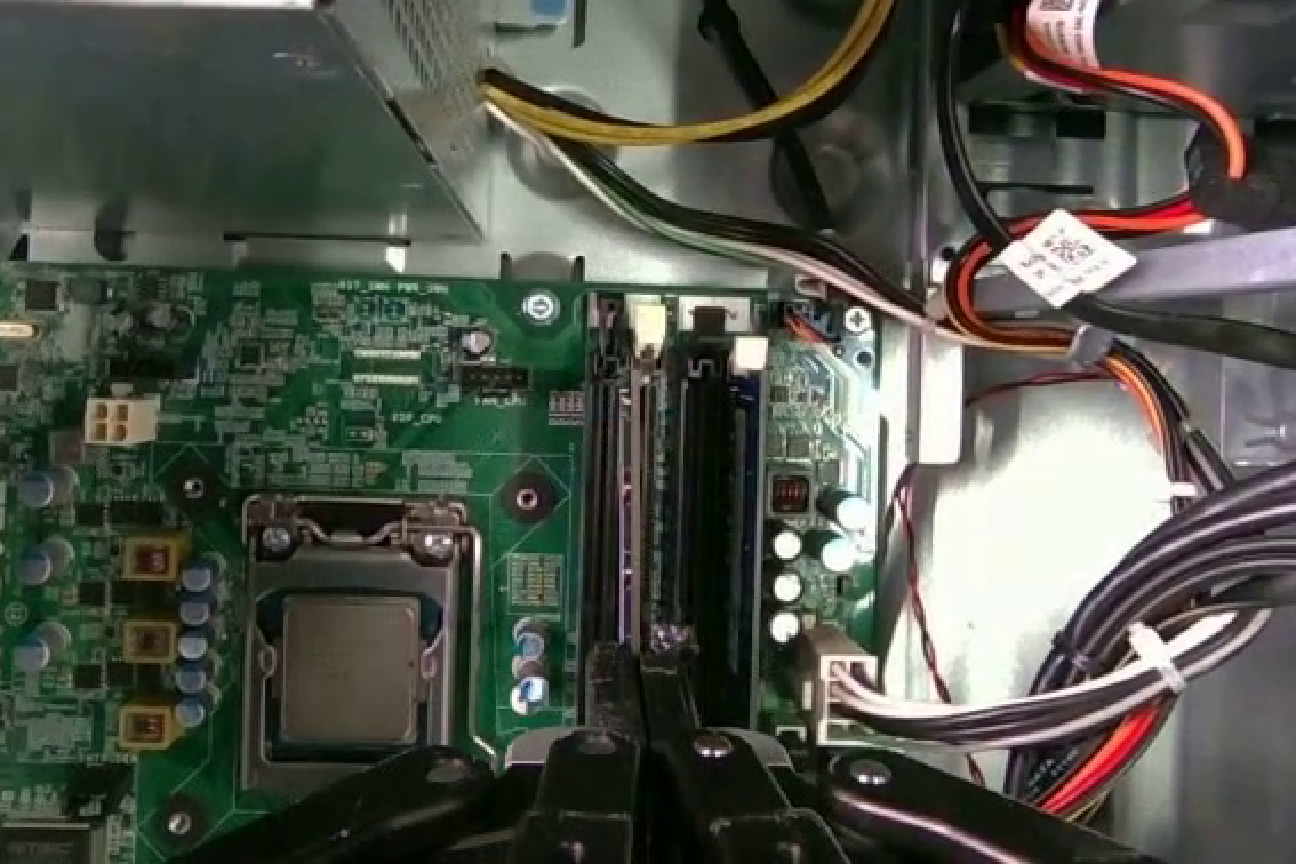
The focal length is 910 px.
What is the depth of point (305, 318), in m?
0.206
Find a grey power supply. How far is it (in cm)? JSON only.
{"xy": [129, 42], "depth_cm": 7.4}
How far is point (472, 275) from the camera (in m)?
0.215
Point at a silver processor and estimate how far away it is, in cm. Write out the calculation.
Position in the image: (353, 664)
Opposite edges: (346, 749), (352, 596)
Size in pixels = √((352 − 346)² + (749 − 596)²) = 153 px
Actual size ≈ 3.4 cm
Depth = focal length × actual size ÷ size in pixels = 910 × 3.4 ÷ 153 = 20.2 cm
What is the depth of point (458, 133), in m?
0.152
